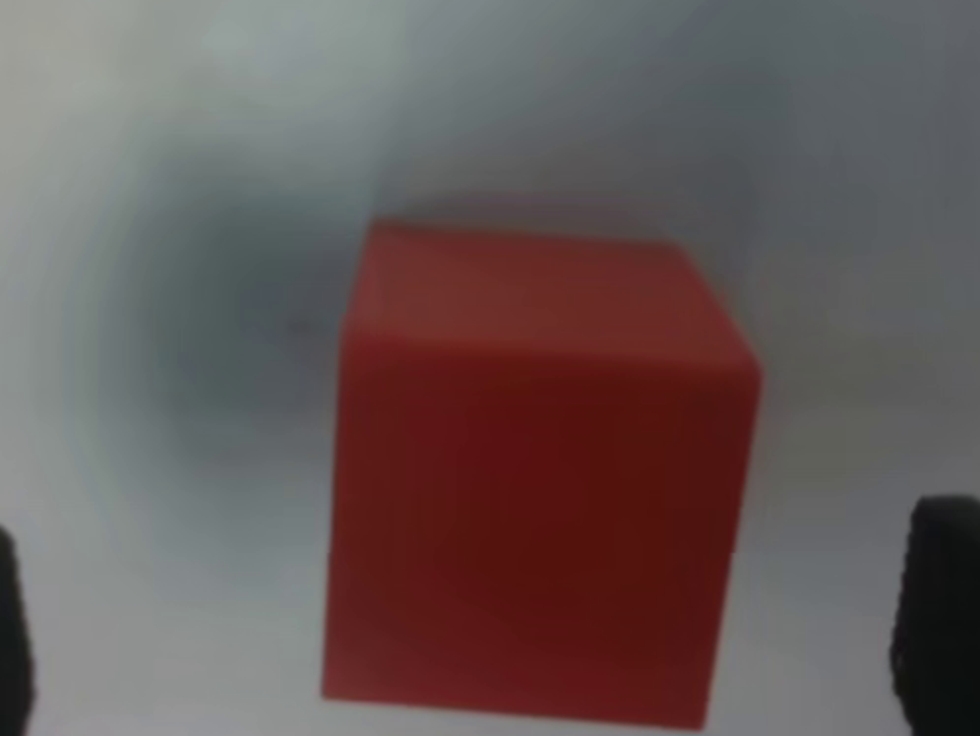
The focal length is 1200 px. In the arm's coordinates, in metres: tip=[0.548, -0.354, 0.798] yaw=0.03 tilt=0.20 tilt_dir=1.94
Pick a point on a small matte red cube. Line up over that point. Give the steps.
Small matte red cube: at (532, 479)
Going straight down, the gripper lands at: (434, 569)
Error right in the picture ~ 0.010 m
Error up in the picture ~ 0.010 m
Picture right, in the arm's axes = (cos(yaw), sin(yaw)) = (cos(0.03), sin(0.03)) = (1.000, 0.030)
Picture up, in the arm's axes = (-sin(yaw), cos(yaw)) = (-0.030, 1.000)
Move = error right * picture right + error up * picture up = 0.010 * (1.000, 0.030) + 0.010 * (-0.030, 1.000) = (0.010, 0.010) m
Goal = tip + move = (0.548, -0.354) + (0.010, 0.010) = (0.558, -0.344) m
Distance to move = sqrt(0.010**2 + 0.010**2) = 0.014 m
Already lined up (within 0.02 m)? 0.014 < 0.02, so yes
